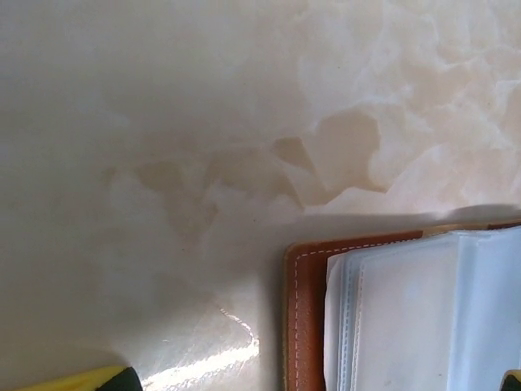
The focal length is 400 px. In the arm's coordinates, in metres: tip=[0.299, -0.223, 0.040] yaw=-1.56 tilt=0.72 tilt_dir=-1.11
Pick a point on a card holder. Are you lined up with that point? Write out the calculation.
Card holder: pixel (300, 330)
Going straight down, the gripper lands at: (259, 348)
Error right in the image ≈ 0.009 m
Error up in the image ≈ 0.006 m
Image right, in the arm's axes = (cos(yaw), sin(yaw)) = (cos(-1.56), sin(-1.56)) = (0.011, -1.000)
Image up, in the arm's axes = (-sin(yaw), cos(yaw)) = (1.000, 0.011)
Move = error right × image right + error up × image up = 0.009 × (0.011, -1.000) + 0.006 × (1.000, 0.011) = (0.006, -0.009) m
New position = tip + move = (0.299, -0.223) + (0.006, -0.009) = (0.305, -0.232) m
Length of the move = √(0.006² + (-0.009)²) = 0.011 m
Lined up (within 0.02 m)? 0.011 < 0.02, so yes
